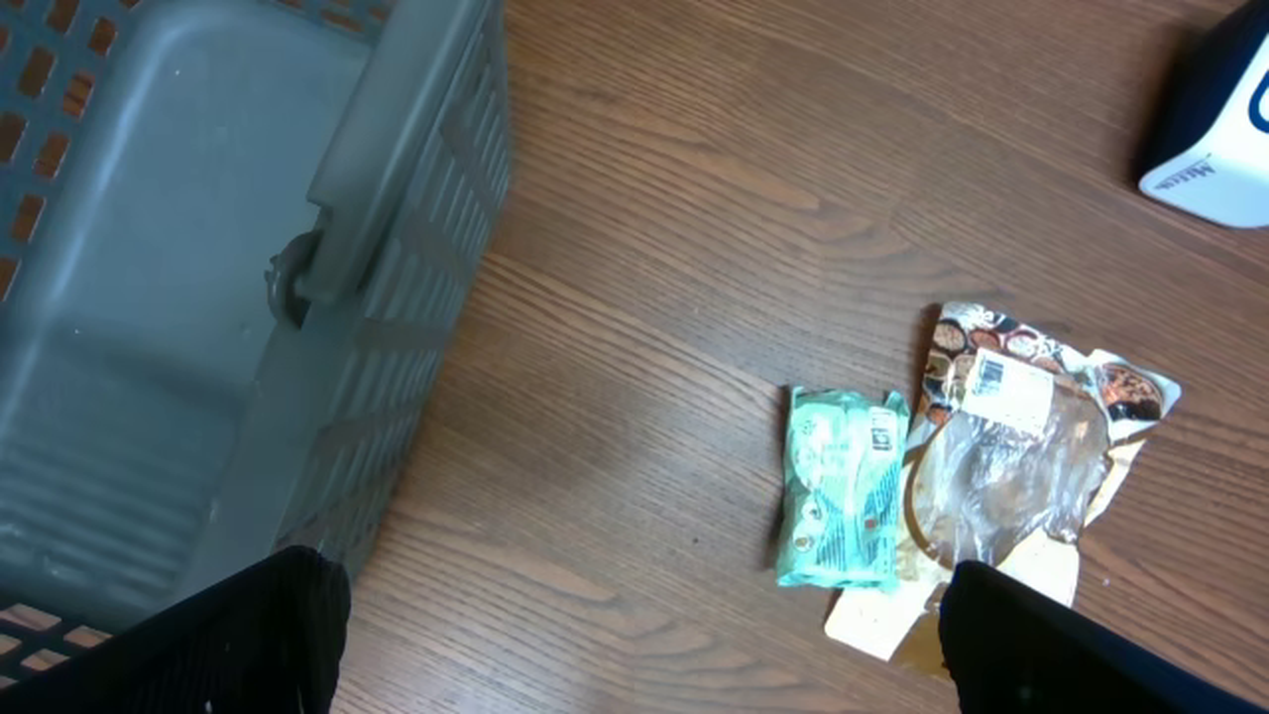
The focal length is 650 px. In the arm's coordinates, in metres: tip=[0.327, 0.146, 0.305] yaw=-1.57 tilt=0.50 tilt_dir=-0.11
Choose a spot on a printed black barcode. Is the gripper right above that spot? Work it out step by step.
Printed black barcode: at (994, 369)
Going straight down, the gripper lands at: (605, 431)
Error right in the image ≈ 0.245 m
Error up in the image ≈ 0.041 m
Image right, in the arm's axes = (cos(yaw), sin(yaw)) = (cos(-1.57), sin(-1.57)) = (0.001, -1.000)
Image up, in the arm's axes = (-sin(yaw), cos(yaw)) = (1.000, 0.001)
Move = error right × image right + error up × image up = 0.245 × (0.001, -1.000) + 0.041 × (1.000, 0.001) = (0.041, -0.245) m
New position = tip + move = (0.327, 0.146) + (0.041, -0.245) = (0.368, -0.099) m
Length of the move = √(0.041² + (-0.245)²) = 0.248 m
Lined up (within 0.02 m)? 0.248 ≥ 0.02, so no
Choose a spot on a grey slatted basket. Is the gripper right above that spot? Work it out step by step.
Grey slatted basket: at (227, 125)
Going straight down, the gripper lands at: (605, 431)
Error right in the image ≈ -0.234 m
Error up in the image ≈ 0.186 m
Image right, in the arm's axes = (cos(yaw), sin(yaw)) = (cos(-1.57), sin(-1.57)) = (0.001, -1.000)
Image up, in the arm's axes = (-sin(yaw), cos(yaw)) = (1.000, 0.001)
Move = error right × image right + error up × image up = -0.234 × (0.001, -1.000) + 0.186 × (1.000, 0.001) = (0.186, 0.234) m
New position = tip + move = (0.327, 0.146) + (0.186, 0.234) = (0.513, 0.380) m
Length of the move = √(0.186² + 0.234²) = 0.299 m
Lined up (within 0.02 m)? 0.299 ≥ 0.02, so no
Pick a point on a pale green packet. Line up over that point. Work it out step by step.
Pale green packet: at (843, 439)
Going straight down, the gripper lands at: (605, 431)
Error right in the image ≈ 0.143 m
Error up in the image ≈ -0.002 m
Image right, in the arm's axes = (cos(yaw), sin(yaw)) = (cos(-1.57), sin(-1.57)) = (0.001, -1.000)
Image up, in the arm's axes = (-sin(yaw), cos(yaw)) = (1.000, 0.001)
Move = error right × image right + error up × image up = 0.143 × (0.001, -1.000) + (-0.002) × (1.000, 0.001) = (-0.002, -0.143) m
New position = tip + move = (0.327, 0.146) + (-0.002, -0.143) = (0.325, 0.003) m
Length of the move = √((-0.002)² + (-0.143)²) = 0.143 m
Lined up before moving (within 0.02 m)? 0.143 ≥ 0.02, so no
